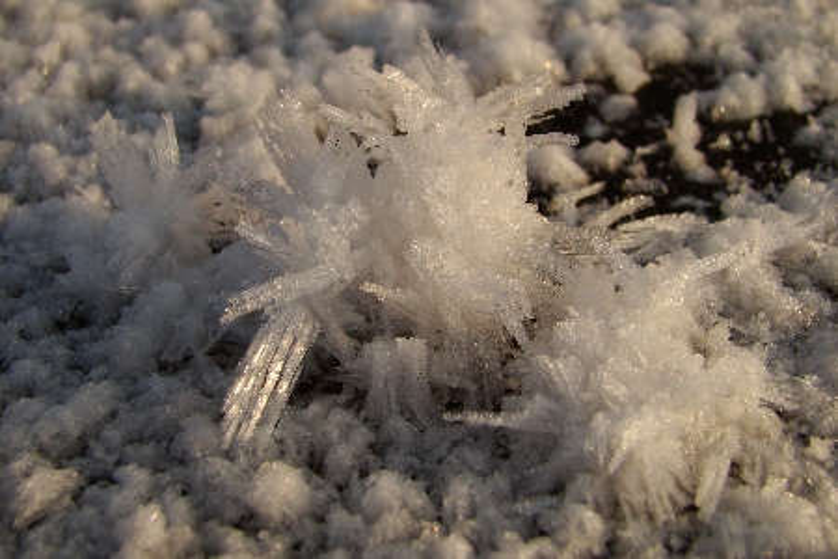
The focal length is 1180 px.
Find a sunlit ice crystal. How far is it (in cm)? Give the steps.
Pixel: (399, 239)
Endpoints: (235, 444), (537, 75)
Size in the image = √((537 - 235)² + (444 - 75)²) = 477 px
Physical size ≈ 4.3 cm
Distance from the camera = focal length × physical size / size in the image = 1180 × 4.3 / 477 = 10.6 cm
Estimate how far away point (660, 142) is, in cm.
14.0
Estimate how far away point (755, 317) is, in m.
0.111
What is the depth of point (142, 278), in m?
0.119
